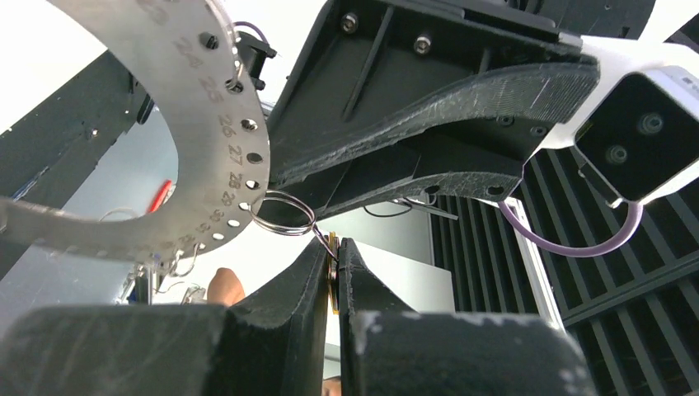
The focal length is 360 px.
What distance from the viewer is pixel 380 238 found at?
3997 mm

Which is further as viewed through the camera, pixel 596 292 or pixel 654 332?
pixel 596 292

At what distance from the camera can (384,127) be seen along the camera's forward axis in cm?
12.0

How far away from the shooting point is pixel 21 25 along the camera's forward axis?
0.835 feet

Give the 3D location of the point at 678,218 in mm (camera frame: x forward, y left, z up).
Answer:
(2123, -1996, -95)

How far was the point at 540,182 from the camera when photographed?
2964 mm

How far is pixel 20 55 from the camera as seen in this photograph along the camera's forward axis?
26.3cm

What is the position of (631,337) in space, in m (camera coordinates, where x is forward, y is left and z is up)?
(2.135, -1.723, -0.819)

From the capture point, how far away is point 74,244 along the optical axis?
14.5 cm

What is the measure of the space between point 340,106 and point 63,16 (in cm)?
31.5

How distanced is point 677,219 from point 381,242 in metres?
2.478

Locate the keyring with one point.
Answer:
(284, 215)

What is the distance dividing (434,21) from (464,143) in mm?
63

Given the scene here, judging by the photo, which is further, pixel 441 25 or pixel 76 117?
pixel 76 117

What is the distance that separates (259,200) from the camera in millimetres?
125

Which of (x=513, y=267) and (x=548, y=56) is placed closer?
(x=548, y=56)

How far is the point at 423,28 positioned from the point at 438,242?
407.9 centimetres

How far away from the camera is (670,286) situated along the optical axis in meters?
2.051
